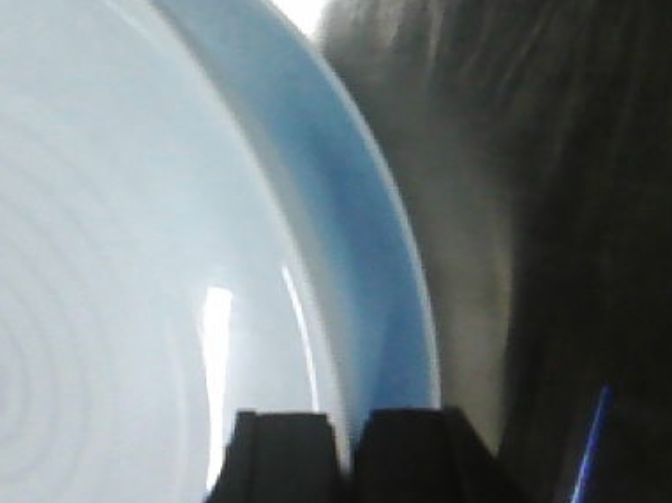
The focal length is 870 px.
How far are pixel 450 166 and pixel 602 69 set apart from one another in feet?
0.104

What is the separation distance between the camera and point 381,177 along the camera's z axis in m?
0.162

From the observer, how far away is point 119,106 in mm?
141

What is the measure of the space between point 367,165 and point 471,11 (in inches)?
1.34

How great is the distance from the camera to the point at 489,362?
0.160 metres

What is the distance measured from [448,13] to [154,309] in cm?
7.6

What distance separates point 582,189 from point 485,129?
2.1 centimetres

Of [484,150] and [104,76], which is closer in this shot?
[104,76]

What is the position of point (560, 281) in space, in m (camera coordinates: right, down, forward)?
(0.040, 0.005, 0.155)

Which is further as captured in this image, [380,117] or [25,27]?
[380,117]

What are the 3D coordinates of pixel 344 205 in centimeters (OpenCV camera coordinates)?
(0.2, -0.8, 15.4)

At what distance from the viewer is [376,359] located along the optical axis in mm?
152

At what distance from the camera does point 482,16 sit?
0.159 m

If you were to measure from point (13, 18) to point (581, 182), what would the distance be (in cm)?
9.9

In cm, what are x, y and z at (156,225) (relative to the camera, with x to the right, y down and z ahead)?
(-3.0, -0.5, 14.7)

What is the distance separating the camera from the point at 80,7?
0.445 ft

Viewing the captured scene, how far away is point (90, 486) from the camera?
0.158m

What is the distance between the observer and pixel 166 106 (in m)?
0.137

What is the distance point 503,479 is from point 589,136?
0.261 ft

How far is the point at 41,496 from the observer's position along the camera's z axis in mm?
162
